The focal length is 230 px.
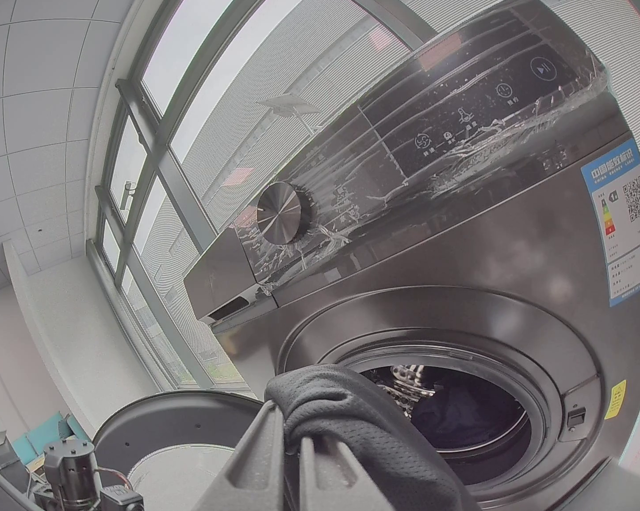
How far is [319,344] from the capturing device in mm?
270

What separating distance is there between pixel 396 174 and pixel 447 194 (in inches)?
1.49

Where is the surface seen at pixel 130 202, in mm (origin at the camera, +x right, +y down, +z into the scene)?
(-1883, -594, 1842)

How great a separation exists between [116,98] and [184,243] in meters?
1.649

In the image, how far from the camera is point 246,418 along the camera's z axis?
28.3 cm

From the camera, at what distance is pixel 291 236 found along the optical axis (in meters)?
0.209

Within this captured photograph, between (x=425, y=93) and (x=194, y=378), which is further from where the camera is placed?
(x=194, y=378)

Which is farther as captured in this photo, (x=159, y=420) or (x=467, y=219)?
(x=159, y=420)

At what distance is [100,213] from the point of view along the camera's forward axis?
7.783ft

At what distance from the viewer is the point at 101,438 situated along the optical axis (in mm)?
187

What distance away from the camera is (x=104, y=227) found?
2.487 meters

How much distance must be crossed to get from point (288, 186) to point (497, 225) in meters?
0.168

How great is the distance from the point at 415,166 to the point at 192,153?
1.600 metres

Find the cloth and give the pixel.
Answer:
(392, 463)

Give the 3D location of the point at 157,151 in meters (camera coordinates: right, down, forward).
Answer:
(-1.125, -0.779, 1.328)

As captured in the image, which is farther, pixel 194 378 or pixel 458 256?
pixel 194 378

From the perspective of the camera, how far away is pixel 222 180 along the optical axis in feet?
4.141

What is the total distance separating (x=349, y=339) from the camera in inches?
9.77
